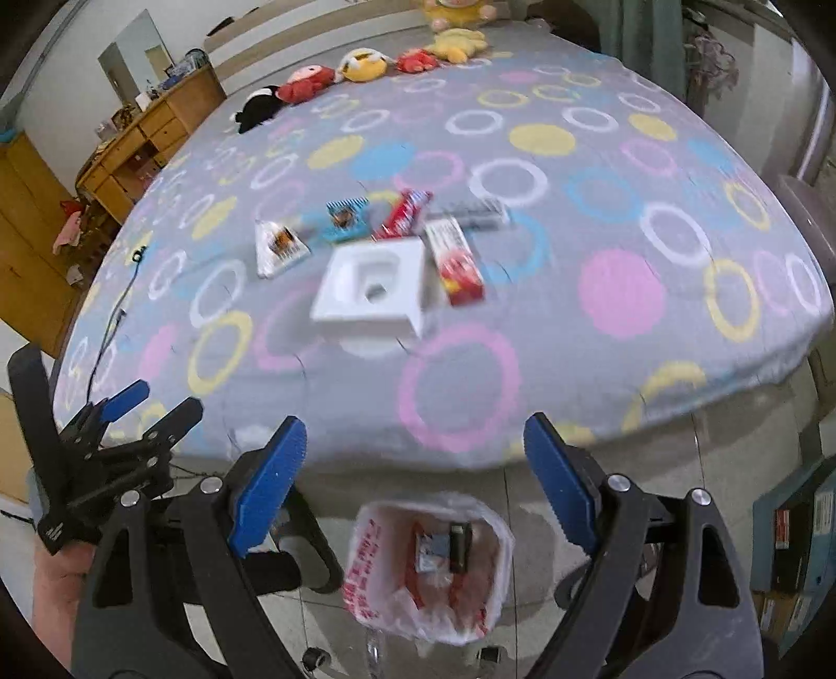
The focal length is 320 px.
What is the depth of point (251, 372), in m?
0.30
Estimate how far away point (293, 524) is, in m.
0.57
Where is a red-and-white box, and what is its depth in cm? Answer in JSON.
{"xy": [463, 281], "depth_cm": 27.1}
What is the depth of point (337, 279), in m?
0.30
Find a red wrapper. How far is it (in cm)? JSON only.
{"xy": [398, 225], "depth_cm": 32.5}
